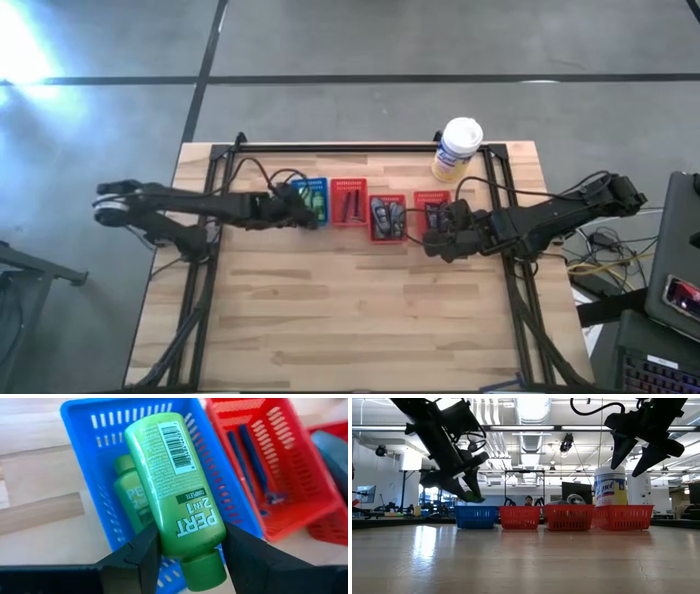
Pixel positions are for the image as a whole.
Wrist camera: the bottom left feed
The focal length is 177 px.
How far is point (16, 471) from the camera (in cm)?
15.7
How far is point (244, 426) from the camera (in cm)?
23.9
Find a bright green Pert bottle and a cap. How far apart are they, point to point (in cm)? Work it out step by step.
Bright green Pert bottle: pixel (173, 480), depth: about 8.8 cm
Cap: pixel (204, 572), depth: about 8.2 cm
Offset in the image plane: about 4.6 cm
Depth offset = 8.8 - 8.2 = 0.6 cm
Total distance = sqrt(offset in the image plane^2 + depth offset^2) = sqrt(4.6^2 + 0.6^2) = 4.6 cm
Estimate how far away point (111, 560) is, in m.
0.061
